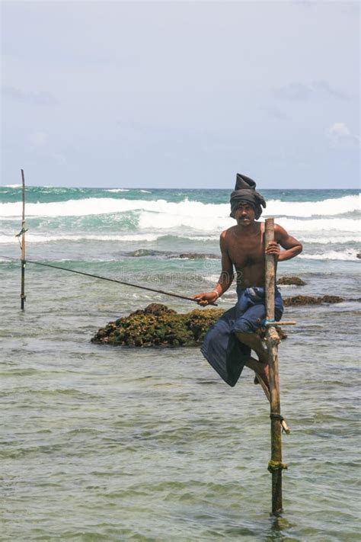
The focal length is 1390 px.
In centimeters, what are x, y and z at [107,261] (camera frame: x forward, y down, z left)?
(4614, -33, 241)

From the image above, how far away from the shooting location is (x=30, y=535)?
1051 cm

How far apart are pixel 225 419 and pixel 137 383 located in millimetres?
2963

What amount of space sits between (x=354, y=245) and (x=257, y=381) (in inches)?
1905

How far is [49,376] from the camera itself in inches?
729

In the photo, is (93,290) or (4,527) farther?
(93,290)

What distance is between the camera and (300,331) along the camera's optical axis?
2409 centimetres

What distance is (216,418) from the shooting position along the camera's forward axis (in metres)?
15.4

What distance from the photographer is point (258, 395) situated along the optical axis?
55.9 ft

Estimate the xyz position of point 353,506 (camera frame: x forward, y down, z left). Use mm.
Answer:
(11449, 1934, -1424)

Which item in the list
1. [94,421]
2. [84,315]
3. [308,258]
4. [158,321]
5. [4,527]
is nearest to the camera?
[4,527]

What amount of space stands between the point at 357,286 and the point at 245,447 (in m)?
22.7

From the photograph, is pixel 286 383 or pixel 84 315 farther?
pixel 84 315

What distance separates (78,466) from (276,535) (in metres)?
2.85

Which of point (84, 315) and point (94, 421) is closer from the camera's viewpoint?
point (94, 421)

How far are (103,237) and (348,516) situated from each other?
53.9 metres

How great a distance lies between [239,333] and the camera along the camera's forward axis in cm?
1102

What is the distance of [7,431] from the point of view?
47.6 feet

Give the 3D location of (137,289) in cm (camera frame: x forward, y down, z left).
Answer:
(3499, 46, 108)

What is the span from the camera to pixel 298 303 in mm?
29630

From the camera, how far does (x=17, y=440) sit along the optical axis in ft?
45.9

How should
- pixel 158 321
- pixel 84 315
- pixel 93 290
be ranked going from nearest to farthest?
pixel 158 321 → pixel 84 315 → pixel 93 290

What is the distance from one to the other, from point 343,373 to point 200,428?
172 inches
